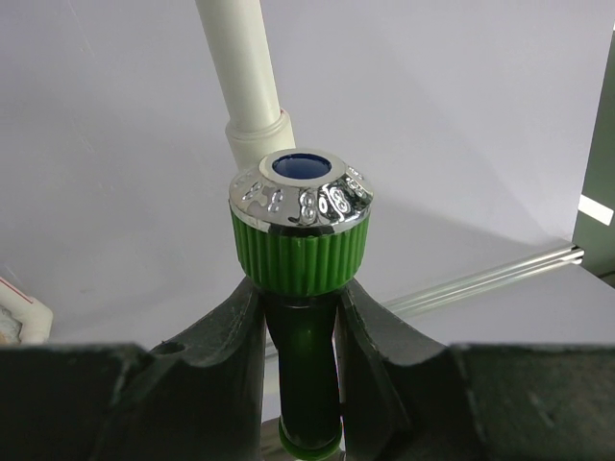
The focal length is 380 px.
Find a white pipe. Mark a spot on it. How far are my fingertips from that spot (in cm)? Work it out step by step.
Where the fingertips would meet: pixel (300, 276), depth ≈ 14.9 cm
White pipe: pixel (259, 130), depth ≈ 19.4 cm
Ahead = object depth - fingertip depth = 19.4 - 14.9 = 4.5 cm
Right of the fingertips ≈ -2.2 cm
Down from the fingertips ≈ -7.0 cm
Distance = √(ahead² + right² + down²) = √(4.5² + (-2.2)² + (-7.0)²) = 8.6 cm
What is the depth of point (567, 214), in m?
0.694
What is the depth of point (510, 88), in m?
0.549
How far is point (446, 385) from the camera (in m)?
0.039
